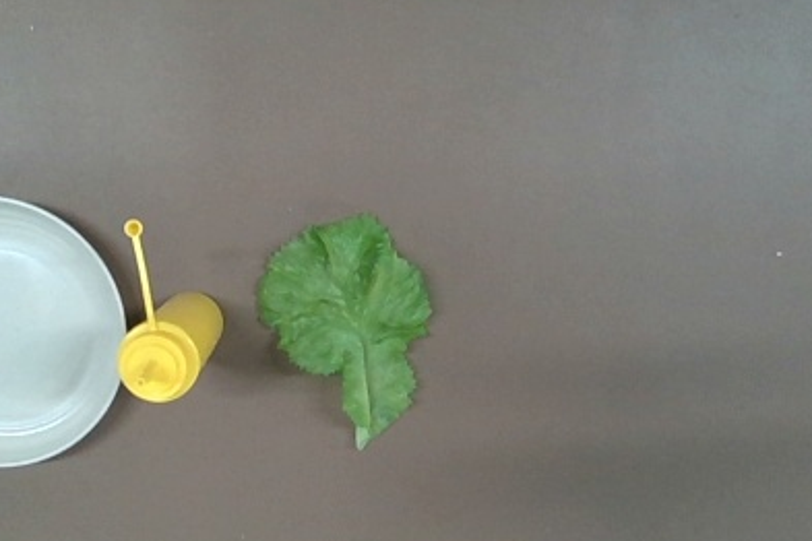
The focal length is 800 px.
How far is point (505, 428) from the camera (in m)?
0.605
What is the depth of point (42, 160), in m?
0.575
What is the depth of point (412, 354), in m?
0.596
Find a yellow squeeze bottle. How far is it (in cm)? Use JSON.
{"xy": [166, 349], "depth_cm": 44.3}
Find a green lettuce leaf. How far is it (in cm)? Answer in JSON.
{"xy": [346, 306], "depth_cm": 57.3}
